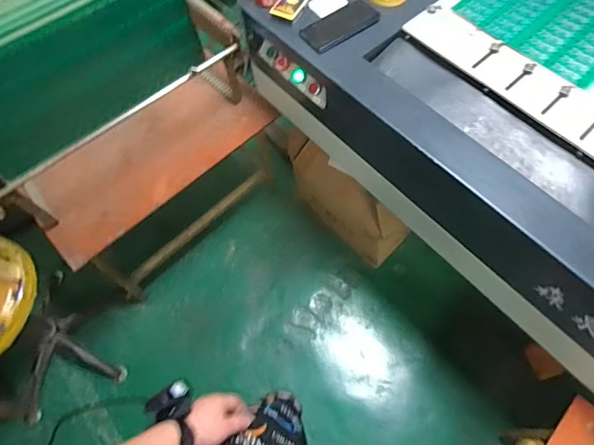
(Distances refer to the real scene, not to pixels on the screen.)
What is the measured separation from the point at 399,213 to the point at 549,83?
43.5 centimetres

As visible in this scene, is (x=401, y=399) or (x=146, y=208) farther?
(x=401, y=399)

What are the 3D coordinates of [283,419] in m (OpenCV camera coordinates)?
(-0.021, 0.344, 0.825)

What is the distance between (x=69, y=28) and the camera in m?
1.04

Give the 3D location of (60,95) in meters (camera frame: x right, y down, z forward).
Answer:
(-0.600, -0.329, 1.140)

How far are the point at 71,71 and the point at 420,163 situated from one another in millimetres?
899

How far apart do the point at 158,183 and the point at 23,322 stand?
1.437ft

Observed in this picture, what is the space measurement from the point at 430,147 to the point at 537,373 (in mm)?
905

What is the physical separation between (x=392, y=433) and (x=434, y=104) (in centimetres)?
100.6

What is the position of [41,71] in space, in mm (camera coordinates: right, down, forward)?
(-609, -367, 1065)

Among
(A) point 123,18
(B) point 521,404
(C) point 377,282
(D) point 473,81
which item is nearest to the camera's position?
(D) point 473,81

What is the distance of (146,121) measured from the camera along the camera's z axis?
126.0 centimetres

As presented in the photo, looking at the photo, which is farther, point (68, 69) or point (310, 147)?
point (310, 147)

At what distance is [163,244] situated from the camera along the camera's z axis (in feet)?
5.00

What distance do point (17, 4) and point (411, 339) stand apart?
1.37m

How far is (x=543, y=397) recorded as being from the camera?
126.9 cm

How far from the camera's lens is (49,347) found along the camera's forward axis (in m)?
1.46

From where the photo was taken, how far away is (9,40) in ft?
3.19

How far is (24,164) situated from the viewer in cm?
120.2

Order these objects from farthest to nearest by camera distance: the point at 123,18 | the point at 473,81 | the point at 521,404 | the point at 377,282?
1. the point at 377,282
2. the point at 521,404
3. the point at 123,18
4. the point at 473,81

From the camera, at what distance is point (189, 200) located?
152.9cm

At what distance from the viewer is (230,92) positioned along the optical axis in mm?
1226

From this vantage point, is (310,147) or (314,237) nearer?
(310,147)
